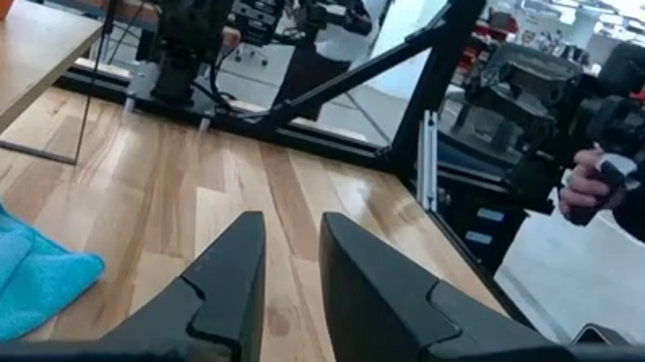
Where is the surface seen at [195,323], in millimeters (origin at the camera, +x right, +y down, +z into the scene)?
(-15, 17, 62)

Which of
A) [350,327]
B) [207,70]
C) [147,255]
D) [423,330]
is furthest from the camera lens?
[207,70]

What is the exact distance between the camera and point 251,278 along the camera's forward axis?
0.08 metres

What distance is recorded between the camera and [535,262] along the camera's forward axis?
3155 millimetres

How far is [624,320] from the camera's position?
9.457ft

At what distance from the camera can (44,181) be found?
1.494ft

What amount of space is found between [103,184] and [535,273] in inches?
115.09

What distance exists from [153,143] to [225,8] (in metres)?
0.18

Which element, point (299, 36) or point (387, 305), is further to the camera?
point (299, 36)

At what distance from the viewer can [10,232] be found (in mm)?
346

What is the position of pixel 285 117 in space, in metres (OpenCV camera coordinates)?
(-0.057, -0.094, 0.776)

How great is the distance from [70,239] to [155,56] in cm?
41.6

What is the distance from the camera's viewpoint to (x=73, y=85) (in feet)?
2.28

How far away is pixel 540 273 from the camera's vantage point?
3056 millimetres

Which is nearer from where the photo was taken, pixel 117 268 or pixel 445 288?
pixel 445 288

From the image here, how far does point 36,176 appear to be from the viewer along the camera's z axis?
45.6 centimetres

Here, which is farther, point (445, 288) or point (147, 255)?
point (147, 255)

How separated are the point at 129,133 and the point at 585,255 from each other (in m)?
3.37

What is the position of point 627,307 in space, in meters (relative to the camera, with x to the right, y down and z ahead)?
(1.577, 0.656, 3.015)

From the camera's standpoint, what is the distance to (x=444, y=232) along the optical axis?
686mm

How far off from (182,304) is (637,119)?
75.5 centimetres

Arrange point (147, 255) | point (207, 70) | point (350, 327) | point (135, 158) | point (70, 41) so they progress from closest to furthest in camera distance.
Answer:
point (350, 327) → point (70, 41) → point (147, 255) → point (135, 158) → point (207, 70)

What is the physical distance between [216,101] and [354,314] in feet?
2.26
